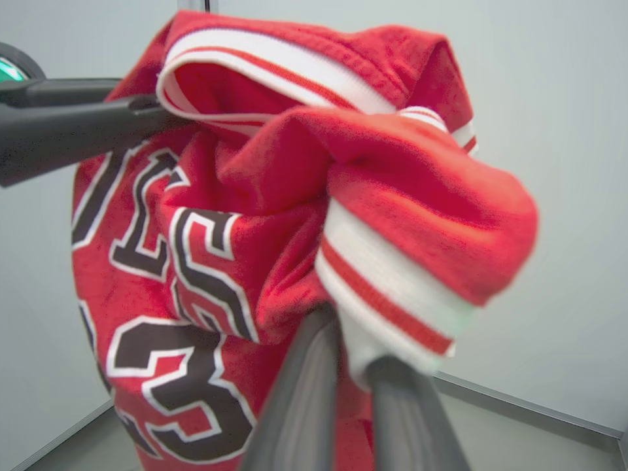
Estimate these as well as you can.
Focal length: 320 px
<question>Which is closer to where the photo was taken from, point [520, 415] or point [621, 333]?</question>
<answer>Point [621, 333] sits closer.</answer>
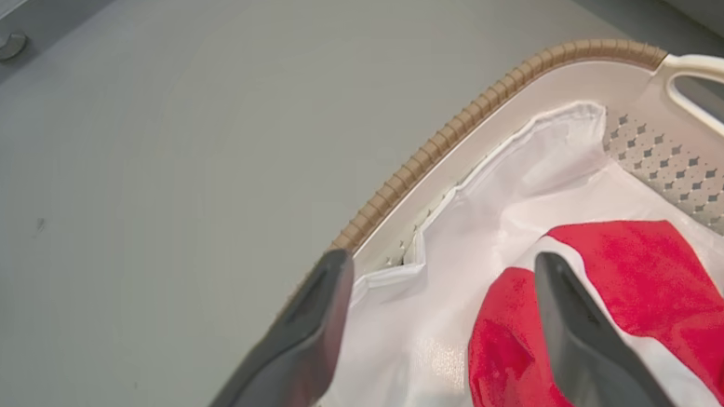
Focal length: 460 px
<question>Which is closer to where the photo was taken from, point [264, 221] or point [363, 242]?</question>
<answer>Point [363, 242] sits closer.</answer>
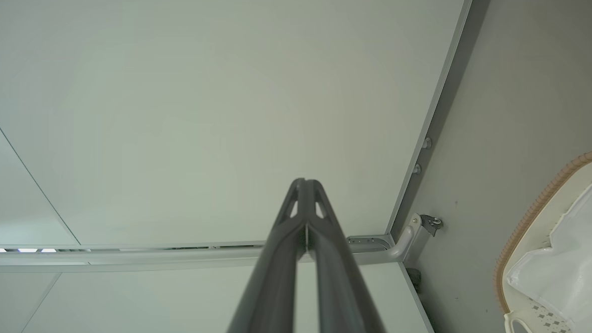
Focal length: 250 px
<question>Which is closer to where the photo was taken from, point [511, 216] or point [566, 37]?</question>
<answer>Point [566, 37] sits closer.</answer>
